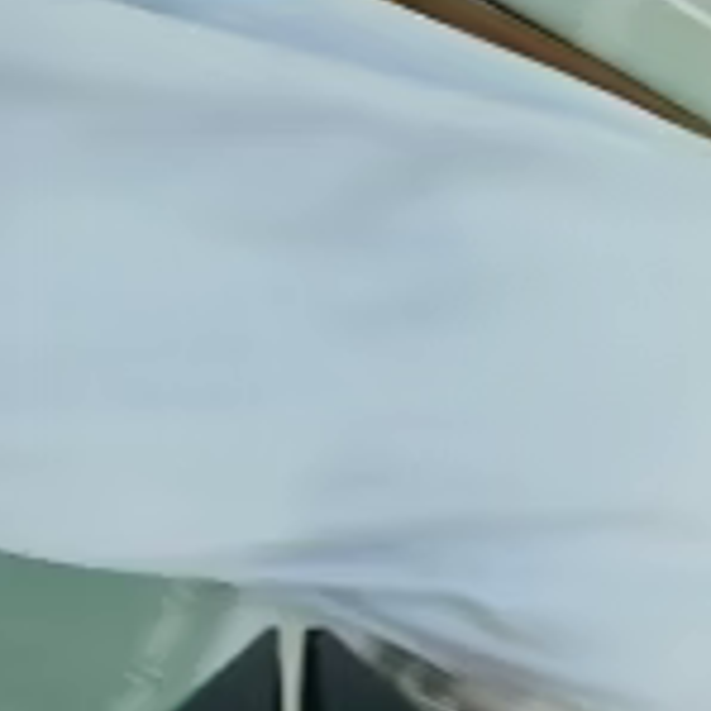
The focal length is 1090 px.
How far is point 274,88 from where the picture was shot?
36.1 centimetres

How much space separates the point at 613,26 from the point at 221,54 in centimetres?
12.5

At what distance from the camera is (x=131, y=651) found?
1.334ft

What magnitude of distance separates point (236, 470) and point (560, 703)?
16.1cm

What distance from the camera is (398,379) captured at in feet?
1.286

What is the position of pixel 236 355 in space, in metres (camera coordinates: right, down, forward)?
(-0.042, 0.000, 0.386)

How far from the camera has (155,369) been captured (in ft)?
1.266

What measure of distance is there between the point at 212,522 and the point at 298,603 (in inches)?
1.85

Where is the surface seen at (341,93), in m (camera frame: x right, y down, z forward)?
(-0.005, -0.085, 0.363)

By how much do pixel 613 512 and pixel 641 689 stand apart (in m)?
0.077

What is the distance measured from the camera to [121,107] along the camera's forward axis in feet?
1.187

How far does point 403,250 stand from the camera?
38.0cm

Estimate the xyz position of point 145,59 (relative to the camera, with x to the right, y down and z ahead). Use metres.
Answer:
(-0.068, -0.095, 0.356)

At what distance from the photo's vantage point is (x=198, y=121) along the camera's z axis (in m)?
0.364

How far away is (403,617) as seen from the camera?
0.418 metres

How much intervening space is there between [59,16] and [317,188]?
0.322ft

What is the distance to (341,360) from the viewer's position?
0.389 m

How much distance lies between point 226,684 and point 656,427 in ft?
0.894
